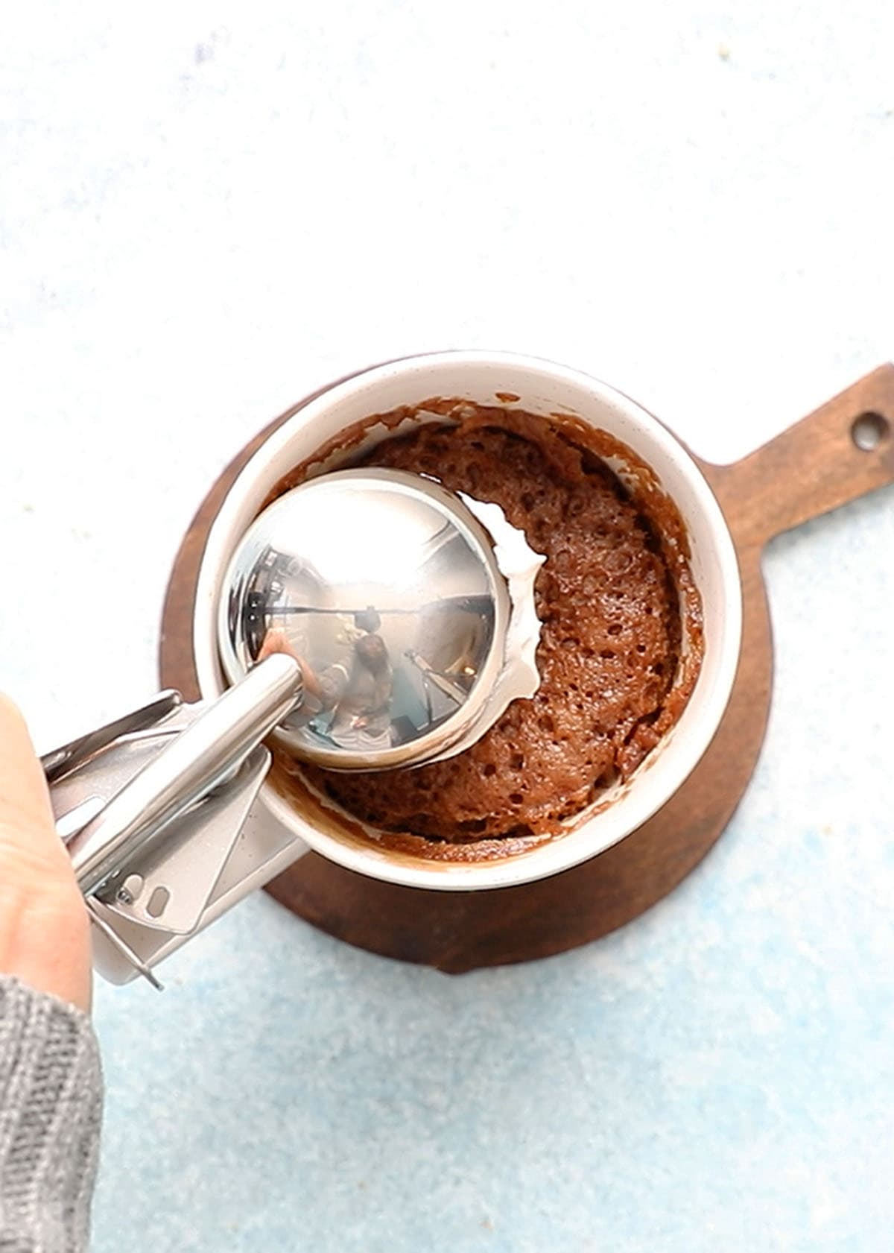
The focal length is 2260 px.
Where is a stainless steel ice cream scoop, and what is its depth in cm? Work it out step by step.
Position in the image: (305, 675)
Edge pixels: (80, 879), (501, 514)
Span in the image = √((501 - 80)² + (879 - 514)²) = 557 px
Real span ≈ 9.2 cm
Distance from the camera = focal length · real span / span in the image = 2260 · 9.2 / 557 = 37.3 cm
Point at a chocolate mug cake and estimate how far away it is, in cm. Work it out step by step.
Position in the image: (579, 614)
Edge pixels: (503, 855), (571, 419)
Span in the image = √((571 - 503)² + (855 - 419)²) = 441 px
Real span ≈ 7.8 cm
Distance from the camera = focal length · real span / span in the image = 2260 · 7.8 / 441 = 40.0 cm
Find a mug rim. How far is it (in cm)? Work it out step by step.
Position in the image: (553, 846)
Edge pixels: (369, 369), (576, 861)
Span in the image = √((576 - 369)² + (861 - 369)²) = 534 px
Real span ≈ 8.9 cm
Distance from the camera = focal length · real span / span in the image = 2260 · 8.9 / 534 = 37.7 cm
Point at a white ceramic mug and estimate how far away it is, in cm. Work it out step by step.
Position in the image: (533, 397)
Edge pixels: (446, 886), (521, 360)
Span in the image = √((521 - 446)² + (886 - 360)²) = 531 px
Real span ≈ 8.9 cm
Distance from the camera = focal length · real span / span in the image = 2260 · 8.9 / 531 = 37.9 cm
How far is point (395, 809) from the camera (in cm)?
40.3
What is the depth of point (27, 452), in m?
0.450
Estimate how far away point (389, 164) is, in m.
0.451
